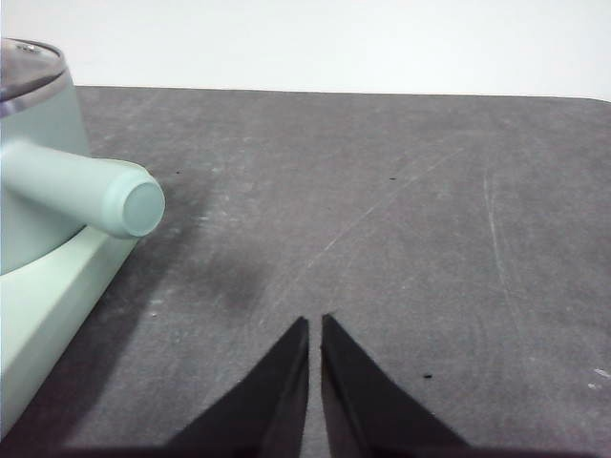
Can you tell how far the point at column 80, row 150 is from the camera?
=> 26.1 cm
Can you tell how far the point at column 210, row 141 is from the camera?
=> 51.9 cm
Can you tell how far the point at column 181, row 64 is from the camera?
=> 67.2 cm
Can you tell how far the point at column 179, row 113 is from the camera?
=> 59.5 cm
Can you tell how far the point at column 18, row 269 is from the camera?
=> 23.4 cm
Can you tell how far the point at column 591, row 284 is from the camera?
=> 31.6 cm
